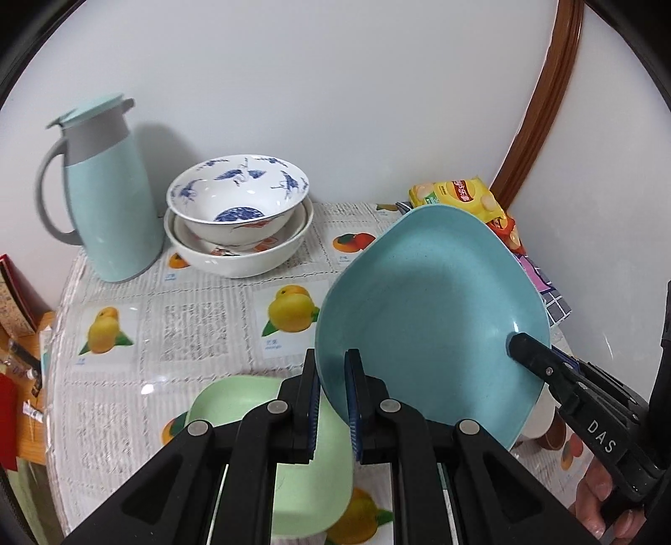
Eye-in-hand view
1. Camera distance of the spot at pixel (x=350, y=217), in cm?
Roughly 44.8 cm.
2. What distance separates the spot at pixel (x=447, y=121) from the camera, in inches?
Somewhere near 15.9 in.
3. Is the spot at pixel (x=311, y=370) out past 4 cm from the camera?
Yes.
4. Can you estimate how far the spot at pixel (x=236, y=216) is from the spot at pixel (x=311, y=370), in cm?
Approximately 30.5 cm.
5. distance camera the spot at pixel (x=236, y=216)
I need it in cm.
It's 33.9 cm away.
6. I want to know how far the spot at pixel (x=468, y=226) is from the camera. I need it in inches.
The camera is 5.7 in from the spot at pixel (x=468, y=226).
